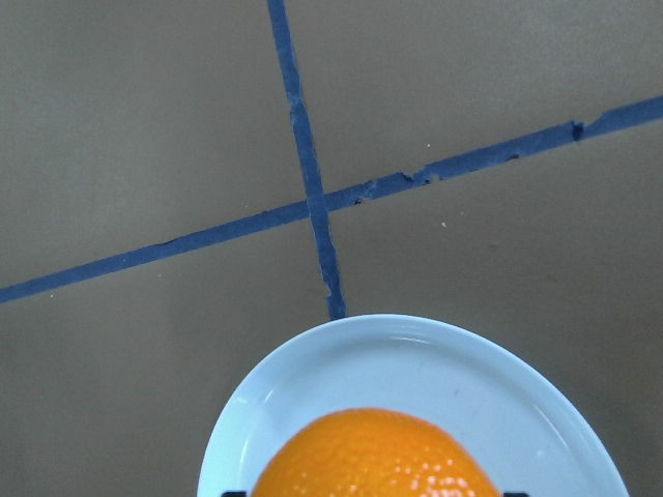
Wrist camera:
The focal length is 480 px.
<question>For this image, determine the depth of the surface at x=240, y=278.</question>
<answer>0.265 metres</answer>
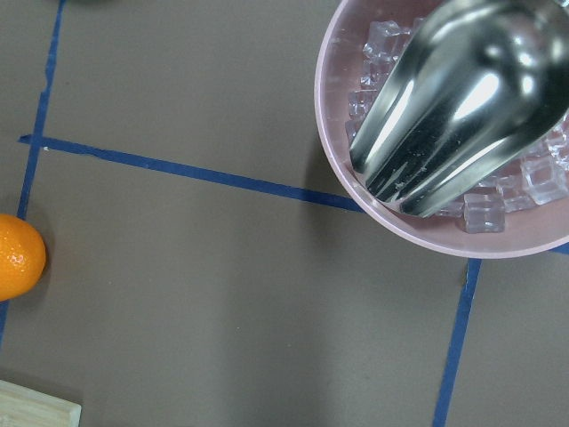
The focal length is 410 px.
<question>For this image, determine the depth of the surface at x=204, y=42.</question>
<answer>0.364 metres</answer>
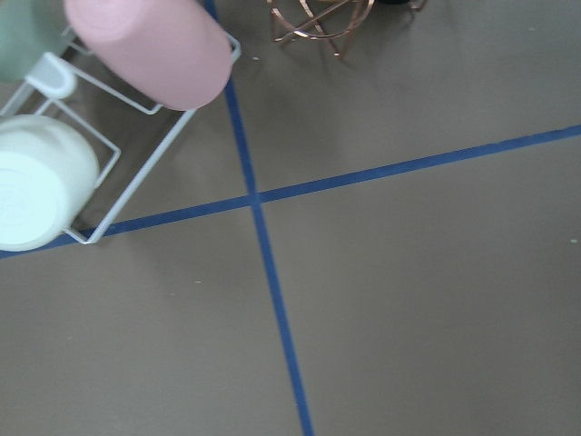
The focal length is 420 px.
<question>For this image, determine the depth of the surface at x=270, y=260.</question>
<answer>0.388 metres</answer>
